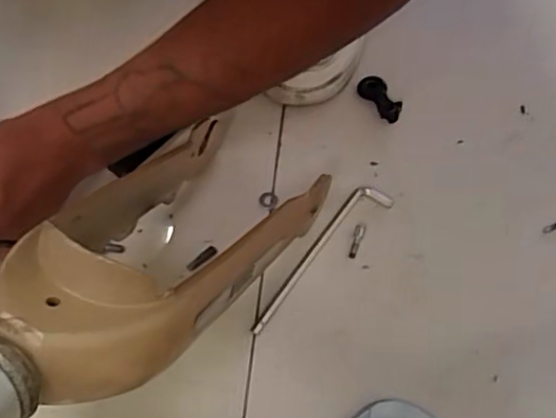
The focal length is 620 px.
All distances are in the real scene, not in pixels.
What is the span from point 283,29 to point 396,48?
0.167 m

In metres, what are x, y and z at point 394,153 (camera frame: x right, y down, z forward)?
(0.089, -0.042, 0.466)

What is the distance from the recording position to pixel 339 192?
0.449m

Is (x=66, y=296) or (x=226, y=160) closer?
(x=66, y=296)

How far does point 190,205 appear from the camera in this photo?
17.69 inches

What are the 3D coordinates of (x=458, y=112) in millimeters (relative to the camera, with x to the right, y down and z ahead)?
(142, -76, 481)

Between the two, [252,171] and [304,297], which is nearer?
[304,297]

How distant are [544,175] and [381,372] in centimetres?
19.5

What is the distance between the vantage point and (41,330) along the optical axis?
262 millimetres

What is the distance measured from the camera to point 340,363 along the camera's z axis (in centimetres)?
39.3

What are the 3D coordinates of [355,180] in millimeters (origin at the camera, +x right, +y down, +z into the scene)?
(57, -21, 456)

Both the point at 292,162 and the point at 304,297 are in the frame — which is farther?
the point at 292,162

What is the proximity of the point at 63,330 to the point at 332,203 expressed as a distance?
23.0cm

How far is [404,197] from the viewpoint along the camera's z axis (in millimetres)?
445

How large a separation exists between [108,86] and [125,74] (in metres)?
0.013

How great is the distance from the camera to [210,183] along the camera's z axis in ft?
1.500

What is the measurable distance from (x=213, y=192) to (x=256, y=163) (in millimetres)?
40

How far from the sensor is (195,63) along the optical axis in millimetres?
380

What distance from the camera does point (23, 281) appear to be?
0.282 meters

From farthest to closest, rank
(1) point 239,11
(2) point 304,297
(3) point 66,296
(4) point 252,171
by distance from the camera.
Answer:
(4) point 252,171 > (2) point 304,297 > (1) point 239,11 > (3) point 66,296

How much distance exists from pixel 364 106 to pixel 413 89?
44 millimetres

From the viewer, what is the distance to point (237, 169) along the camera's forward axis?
18.23 inches

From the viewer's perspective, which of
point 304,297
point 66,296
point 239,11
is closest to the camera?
point 66,296
